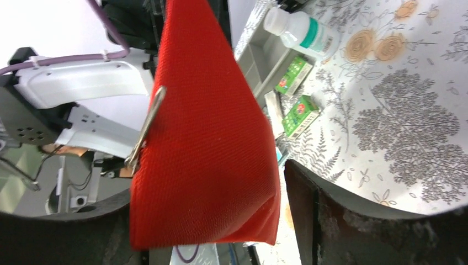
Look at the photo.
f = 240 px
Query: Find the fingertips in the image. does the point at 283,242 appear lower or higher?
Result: lower
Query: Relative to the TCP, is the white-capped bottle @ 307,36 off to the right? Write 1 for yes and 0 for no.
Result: 1
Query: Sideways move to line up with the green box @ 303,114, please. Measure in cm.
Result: 9.4 cm to the right
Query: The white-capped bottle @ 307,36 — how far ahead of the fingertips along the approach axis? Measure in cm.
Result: 20.5 cm
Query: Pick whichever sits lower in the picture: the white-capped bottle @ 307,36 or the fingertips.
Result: the fingertips
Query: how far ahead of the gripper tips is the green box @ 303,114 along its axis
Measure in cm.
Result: 15.3 cm
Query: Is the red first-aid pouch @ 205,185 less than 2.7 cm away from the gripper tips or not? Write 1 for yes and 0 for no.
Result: 0
